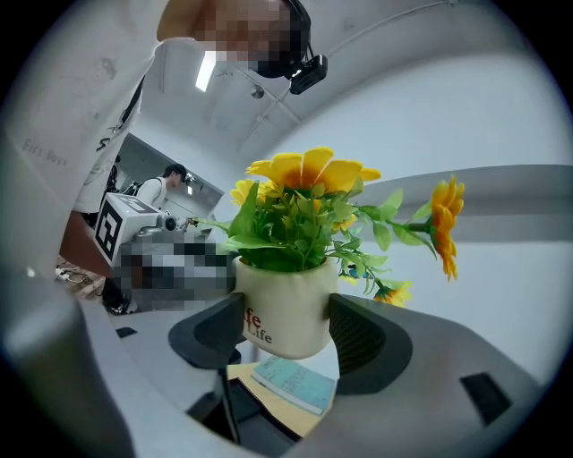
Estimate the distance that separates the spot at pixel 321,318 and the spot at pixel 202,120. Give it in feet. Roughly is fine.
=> 13 ft
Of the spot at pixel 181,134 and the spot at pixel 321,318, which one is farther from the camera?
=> the spot at pixel 181,134
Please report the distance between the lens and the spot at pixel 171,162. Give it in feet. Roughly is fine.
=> 7 ft
